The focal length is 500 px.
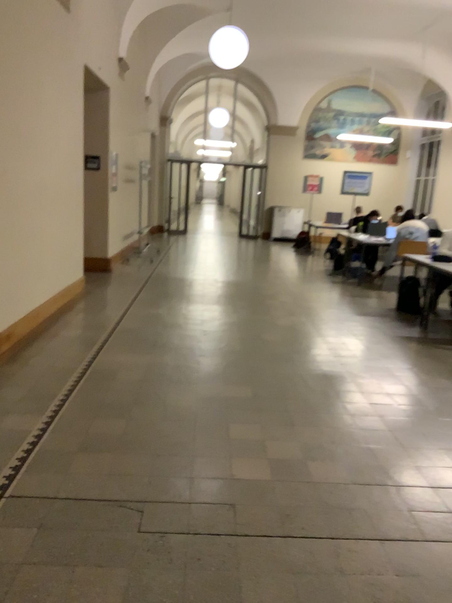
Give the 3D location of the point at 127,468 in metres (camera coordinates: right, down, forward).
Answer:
(-0.47, 0.84, 2.44)

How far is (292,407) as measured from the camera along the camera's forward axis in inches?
129

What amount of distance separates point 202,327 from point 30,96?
2453 millimetres

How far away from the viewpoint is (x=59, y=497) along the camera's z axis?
2.19 m

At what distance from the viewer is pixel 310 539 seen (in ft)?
6.70

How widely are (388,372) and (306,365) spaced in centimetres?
66

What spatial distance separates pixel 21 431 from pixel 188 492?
1.04m

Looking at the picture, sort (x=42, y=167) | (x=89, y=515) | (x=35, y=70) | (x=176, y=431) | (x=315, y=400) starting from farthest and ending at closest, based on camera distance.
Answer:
(x=42, y=167), (x=35, y=70), (x=315, y=400), (x=176, y=431), (x=89, y=515)

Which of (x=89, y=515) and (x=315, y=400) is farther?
(x=315, y=400)

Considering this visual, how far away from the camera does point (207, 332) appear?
475 centimetres

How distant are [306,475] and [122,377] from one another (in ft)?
5.22

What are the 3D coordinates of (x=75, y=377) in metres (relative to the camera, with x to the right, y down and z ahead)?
(-1.04, 0.57, 3.49)

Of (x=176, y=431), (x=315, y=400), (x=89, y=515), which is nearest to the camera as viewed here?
(x=89, y=515)

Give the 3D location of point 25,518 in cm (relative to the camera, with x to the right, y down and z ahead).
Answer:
(-81, 91, 205)

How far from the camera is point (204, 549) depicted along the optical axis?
6.41 ft

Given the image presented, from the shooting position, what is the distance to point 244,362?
13.3 feet

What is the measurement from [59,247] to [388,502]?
3740mm

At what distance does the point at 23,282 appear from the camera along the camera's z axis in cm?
409

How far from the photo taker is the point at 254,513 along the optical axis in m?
2.19

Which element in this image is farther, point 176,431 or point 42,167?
point 42,167

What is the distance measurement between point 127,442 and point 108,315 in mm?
2463

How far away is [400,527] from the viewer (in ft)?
7.05

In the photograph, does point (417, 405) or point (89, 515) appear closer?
point (89, 515)
